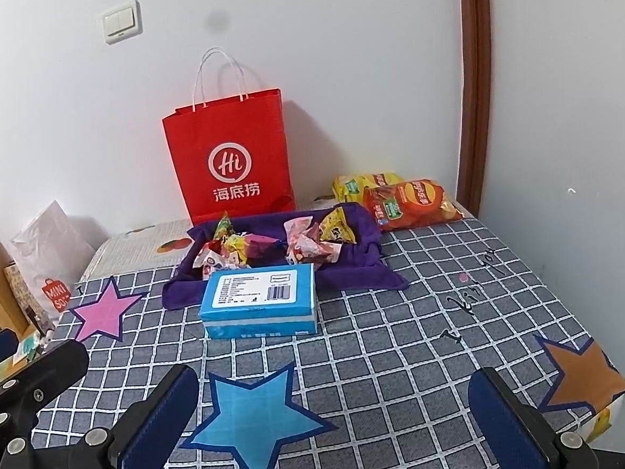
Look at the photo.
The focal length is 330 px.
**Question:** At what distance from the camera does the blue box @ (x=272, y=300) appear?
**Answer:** 41.7 cm

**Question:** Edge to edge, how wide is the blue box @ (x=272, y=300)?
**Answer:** 9.7 cm

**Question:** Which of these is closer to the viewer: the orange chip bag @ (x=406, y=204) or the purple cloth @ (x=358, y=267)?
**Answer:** the purple cloth

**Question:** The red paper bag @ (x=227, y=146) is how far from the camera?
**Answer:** 56.4 cm

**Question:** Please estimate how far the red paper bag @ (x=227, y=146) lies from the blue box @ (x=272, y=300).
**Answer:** 33.4 cm

